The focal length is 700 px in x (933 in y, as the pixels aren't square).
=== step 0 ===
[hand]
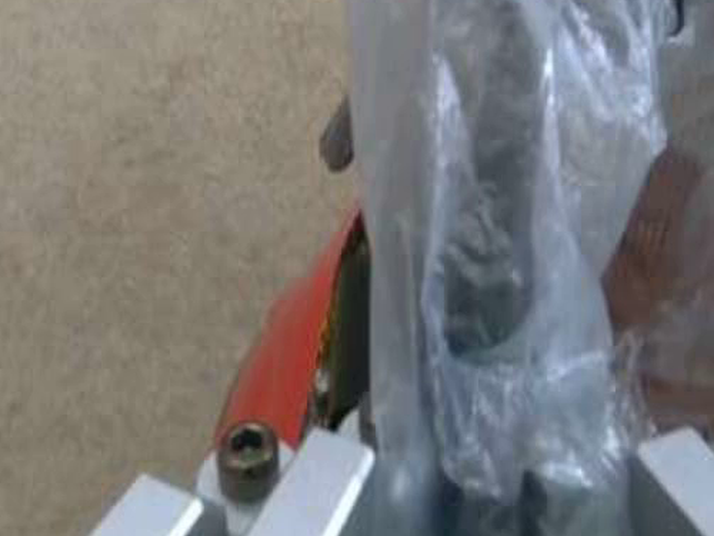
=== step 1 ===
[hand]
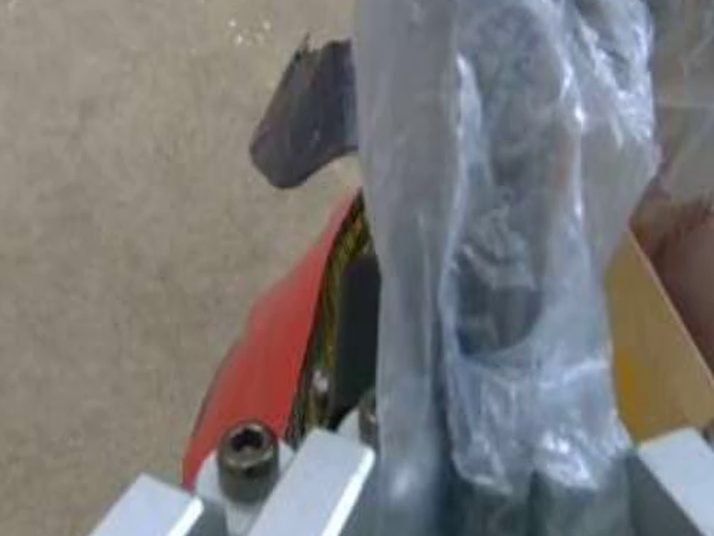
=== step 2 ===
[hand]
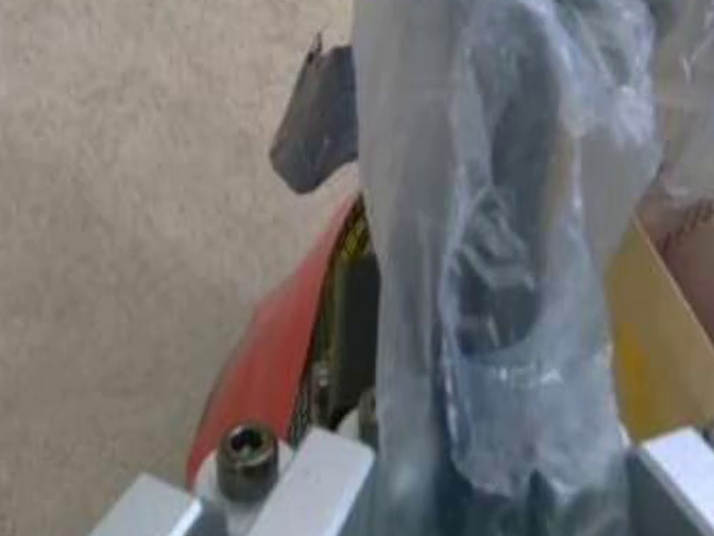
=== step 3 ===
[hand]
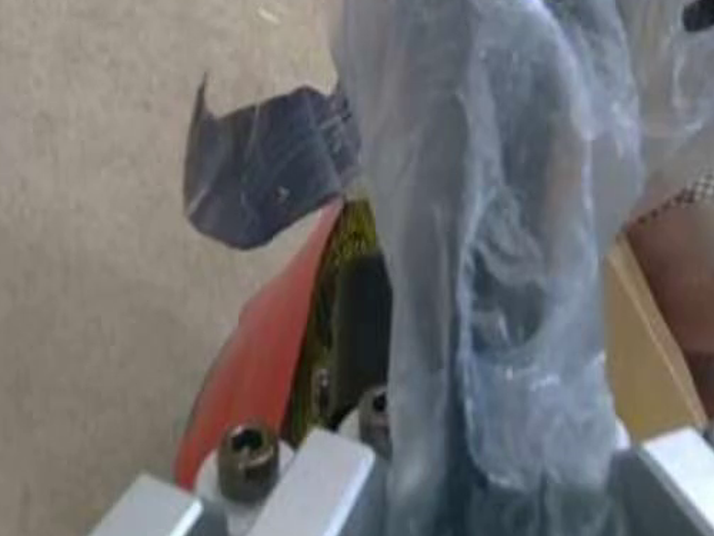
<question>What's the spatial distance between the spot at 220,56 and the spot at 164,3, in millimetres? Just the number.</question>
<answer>50</answer>
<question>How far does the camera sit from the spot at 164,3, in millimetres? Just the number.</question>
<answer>527</answer>
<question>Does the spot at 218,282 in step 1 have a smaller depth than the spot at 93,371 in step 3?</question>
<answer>no</answer>
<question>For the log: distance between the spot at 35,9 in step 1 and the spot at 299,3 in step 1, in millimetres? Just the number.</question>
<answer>238</answer>
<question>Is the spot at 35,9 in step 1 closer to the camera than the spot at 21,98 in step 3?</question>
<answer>no</answer>
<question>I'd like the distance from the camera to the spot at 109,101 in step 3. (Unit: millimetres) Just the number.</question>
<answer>481</answer>
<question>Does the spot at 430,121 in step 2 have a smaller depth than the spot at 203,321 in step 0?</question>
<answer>yes</answer>
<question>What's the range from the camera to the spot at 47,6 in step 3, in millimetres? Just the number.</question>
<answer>483</answer>
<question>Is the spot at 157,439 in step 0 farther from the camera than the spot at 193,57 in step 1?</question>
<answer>no</answer>
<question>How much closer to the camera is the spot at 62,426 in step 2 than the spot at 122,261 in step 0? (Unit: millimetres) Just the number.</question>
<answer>63</answer>
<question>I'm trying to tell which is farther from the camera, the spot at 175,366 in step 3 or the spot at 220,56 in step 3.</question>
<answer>spot at 220,56 in step 3</answer>
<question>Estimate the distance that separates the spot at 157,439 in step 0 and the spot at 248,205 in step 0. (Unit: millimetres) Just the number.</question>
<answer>141</answer>
